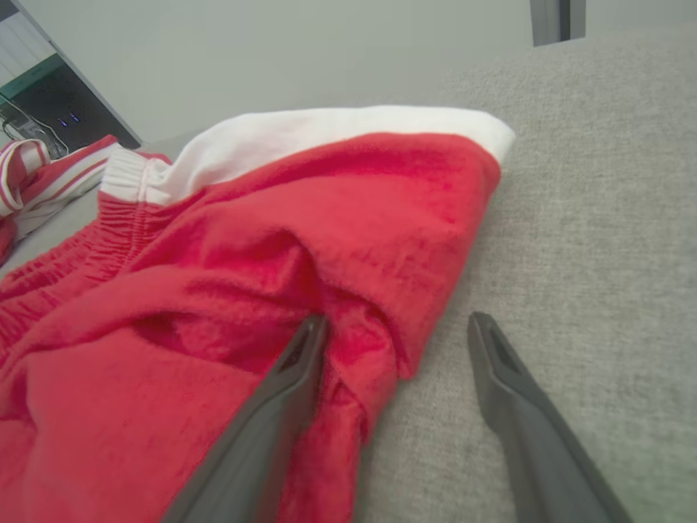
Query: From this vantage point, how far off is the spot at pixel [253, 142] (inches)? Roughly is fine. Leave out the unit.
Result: 6
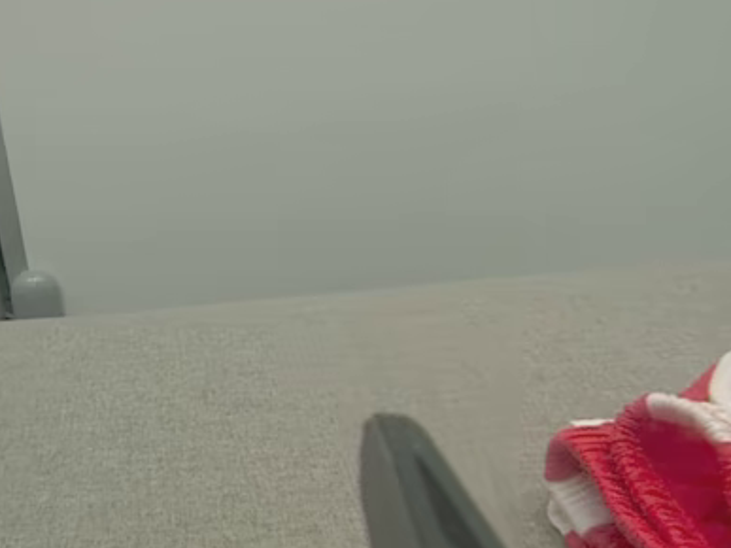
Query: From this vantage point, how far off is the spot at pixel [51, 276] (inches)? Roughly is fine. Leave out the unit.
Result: 28
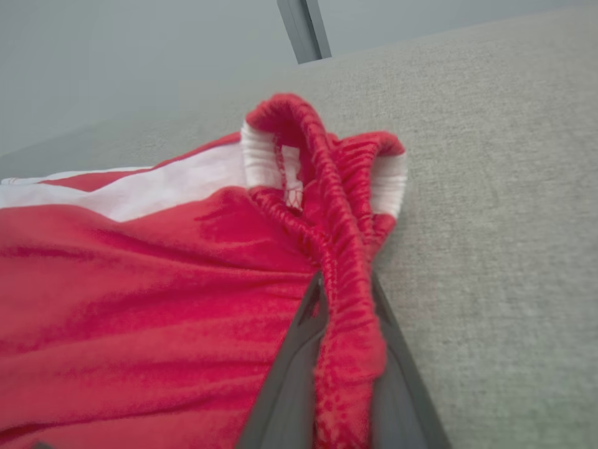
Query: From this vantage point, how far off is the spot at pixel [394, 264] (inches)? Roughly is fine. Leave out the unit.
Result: 4
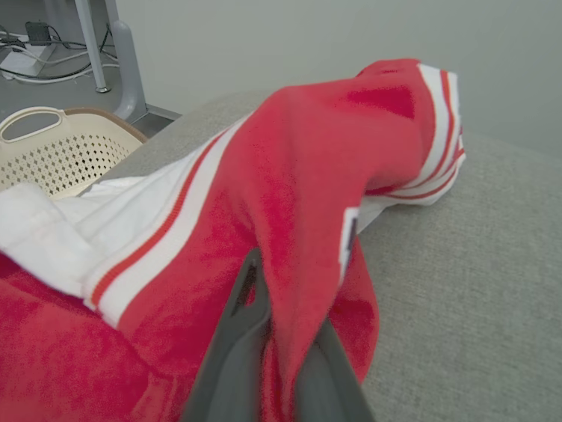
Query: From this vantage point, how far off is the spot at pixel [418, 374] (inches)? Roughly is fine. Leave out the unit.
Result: 5
